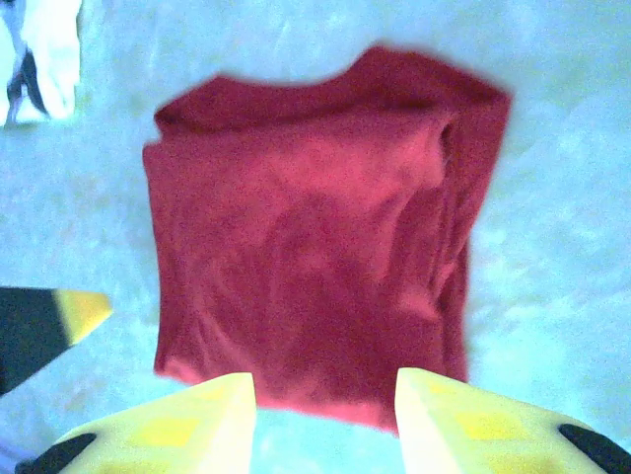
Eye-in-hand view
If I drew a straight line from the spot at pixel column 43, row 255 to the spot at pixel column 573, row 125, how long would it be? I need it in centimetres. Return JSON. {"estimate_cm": 53.5}
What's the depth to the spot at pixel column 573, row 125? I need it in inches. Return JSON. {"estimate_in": 8.4}
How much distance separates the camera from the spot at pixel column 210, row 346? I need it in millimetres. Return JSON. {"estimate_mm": 300}
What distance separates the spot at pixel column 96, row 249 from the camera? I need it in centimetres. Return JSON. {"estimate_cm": 40.7}
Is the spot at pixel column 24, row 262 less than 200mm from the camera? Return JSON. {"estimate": false}
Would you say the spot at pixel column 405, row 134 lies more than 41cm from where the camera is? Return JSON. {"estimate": false}
